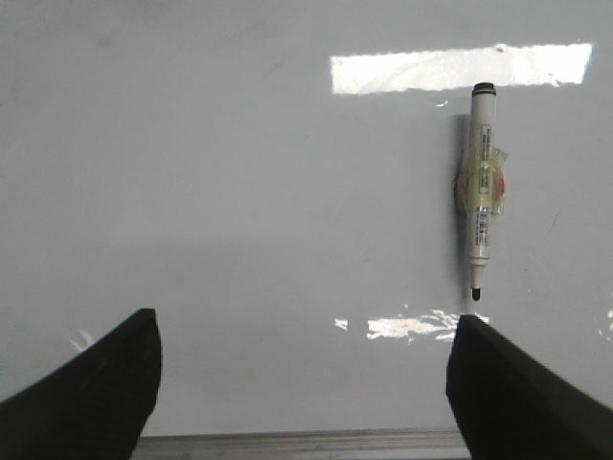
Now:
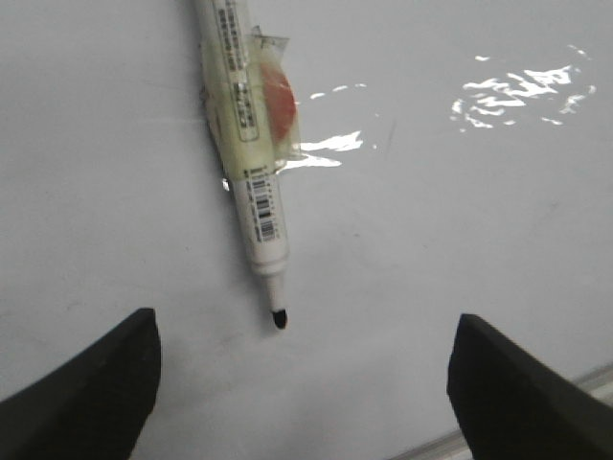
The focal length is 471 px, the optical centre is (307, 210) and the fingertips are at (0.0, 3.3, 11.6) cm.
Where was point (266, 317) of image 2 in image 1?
[465, 296]
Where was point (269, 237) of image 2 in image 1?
[483, 244]
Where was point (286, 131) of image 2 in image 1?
[499, 198]
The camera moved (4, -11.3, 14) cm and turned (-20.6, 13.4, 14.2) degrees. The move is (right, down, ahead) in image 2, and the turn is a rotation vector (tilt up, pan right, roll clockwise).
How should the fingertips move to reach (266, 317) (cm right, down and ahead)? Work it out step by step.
Same point in image 1: (465, 296)
Lens distortion: small
With the camera's turn undone = (465, 296) rotated by (20.6, -13.4, -14.2) degrees = (345, 99)
Disparity in y = 99 - 317 = -218 px
Pixels from centre = 99 - 210 = -111 px
Depth = (focal length * move down - pixels from centre * move ahead) / disparity = (471 * (-11.3) - (-111) * 14) / (-218) = (-5322.3 - (-1554)) / (-218) = -3768.3 / (-218) = 17.3 cm
Right of the camera = (x - centre x) * depth / focal length = (266 - 307) * 17.3 / 471 = -1.5 cm
Down from the camera = (y - centre y) * depth / focal length = (317 - 210) * 17.3 / 471 = 3.9 cm
From the fingertips = (right, down, depth) - fingertips = (-1.5, 3.9, 17.3) - (0.0, 3.3, 11.6) = (-1.5, 0.6, 5.7) cm
Between the fingers? no
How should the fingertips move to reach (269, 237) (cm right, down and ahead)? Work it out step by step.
Same point in image 1: (483, 244)
Lens distortion: small
With the camera's turn undone = (483, 244) rotated by (20.6, -13.4, -14.2) degrees = (353, 43)
Disparity in y = 43 - 237 = -194 px
Pixels from centre = 43 - 210 = -167 px
Depth = (focal length * move down - pixels from centre * move ahead) / disparity = (471 * (-11.3) - (-167) * 14) / (-194) = (-5322.3 - (-2338)) / (-194) = -2984.3 / (-194) = 15.4 cm
Right of the camera = (x - centre x) * depth / focal length = (269 - 307) * 15.4 / 471 = -1.2 cm
Down from the camera = (y - centre y) * depth / focal length = (237 - 210) * 15.4 / 471 = 0.9 cm
From the fingertips = (right, down, depth) - fingertips = (-1.2, 0.9, 15.4) - (0.0, 3.3, 11.6) = (-1.2, -2.4, 3.8) cm
Between the fingers? no
